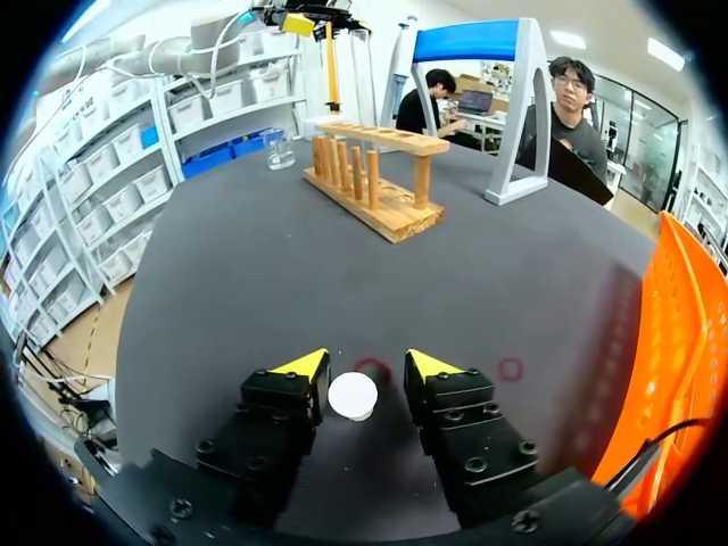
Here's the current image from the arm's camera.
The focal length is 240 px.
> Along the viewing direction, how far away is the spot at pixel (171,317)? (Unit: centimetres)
16.2 cm
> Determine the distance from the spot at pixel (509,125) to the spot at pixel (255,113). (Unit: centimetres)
240.1 cm
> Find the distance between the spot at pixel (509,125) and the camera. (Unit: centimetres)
21.9 cm
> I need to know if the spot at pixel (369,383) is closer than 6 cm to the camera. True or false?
false
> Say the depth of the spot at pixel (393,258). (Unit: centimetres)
20.1 cm
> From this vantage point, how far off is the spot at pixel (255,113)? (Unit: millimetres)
1787 mm
